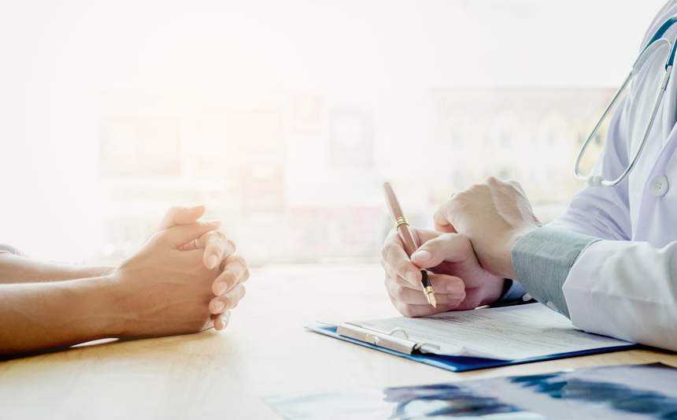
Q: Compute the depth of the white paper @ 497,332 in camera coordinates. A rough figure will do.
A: 63 cm
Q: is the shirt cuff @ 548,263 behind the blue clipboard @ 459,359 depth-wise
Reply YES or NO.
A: YES
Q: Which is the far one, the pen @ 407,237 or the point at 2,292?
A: The pen @ 407,237
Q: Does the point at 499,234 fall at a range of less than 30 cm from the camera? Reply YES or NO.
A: NO
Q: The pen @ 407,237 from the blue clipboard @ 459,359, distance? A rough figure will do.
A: 24 cm
